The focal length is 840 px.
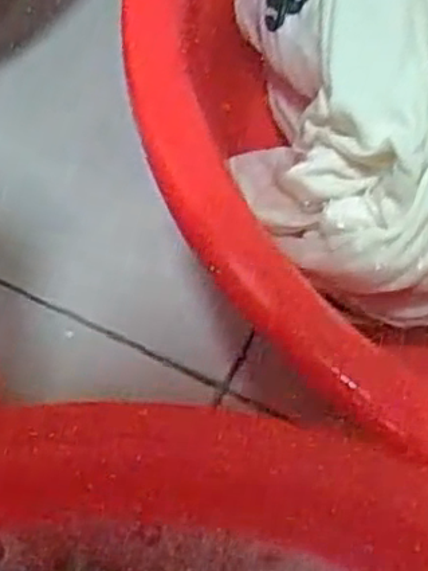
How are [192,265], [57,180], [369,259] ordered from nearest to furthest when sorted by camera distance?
1. [369,259]
2. [192,265]
3. [57,180]

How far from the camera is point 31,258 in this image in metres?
0.527

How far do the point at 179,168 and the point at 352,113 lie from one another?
0.080 meters

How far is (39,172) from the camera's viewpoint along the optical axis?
0.554 m

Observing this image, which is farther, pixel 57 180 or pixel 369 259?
pixel 57 180

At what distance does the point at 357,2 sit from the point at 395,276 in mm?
122

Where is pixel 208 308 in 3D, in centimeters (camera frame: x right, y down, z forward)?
(-0.3, 1.4, 49.4)

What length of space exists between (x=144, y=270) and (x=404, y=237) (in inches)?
7.22

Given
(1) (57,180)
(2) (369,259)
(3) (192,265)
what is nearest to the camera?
(2) (369,259)

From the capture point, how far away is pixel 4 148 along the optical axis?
56.4 centimetres

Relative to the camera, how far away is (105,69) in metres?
0.544

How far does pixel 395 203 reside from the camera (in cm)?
37.2

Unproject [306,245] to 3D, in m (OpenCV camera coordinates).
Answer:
(0.043, -0.019, 0.398)

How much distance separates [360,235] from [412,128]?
0.053 meters

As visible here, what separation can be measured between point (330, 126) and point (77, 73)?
230 mm

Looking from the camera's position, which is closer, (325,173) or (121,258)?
(325,173)

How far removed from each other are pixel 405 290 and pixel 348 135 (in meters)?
0.075

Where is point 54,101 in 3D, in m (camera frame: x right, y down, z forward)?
(-0.105, -0.120, 0.555)

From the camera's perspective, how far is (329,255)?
15.15 inches

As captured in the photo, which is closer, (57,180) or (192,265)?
(192,265)

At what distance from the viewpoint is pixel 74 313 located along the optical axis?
1.668ft

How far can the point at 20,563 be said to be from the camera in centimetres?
33.1

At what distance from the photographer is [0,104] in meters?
0.569
